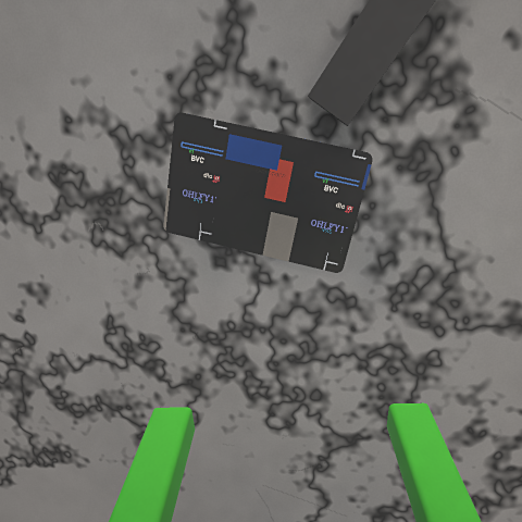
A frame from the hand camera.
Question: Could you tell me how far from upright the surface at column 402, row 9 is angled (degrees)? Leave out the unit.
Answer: 90

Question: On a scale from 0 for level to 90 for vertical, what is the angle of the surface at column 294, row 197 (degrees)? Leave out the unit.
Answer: 0

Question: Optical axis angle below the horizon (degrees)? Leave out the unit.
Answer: 69

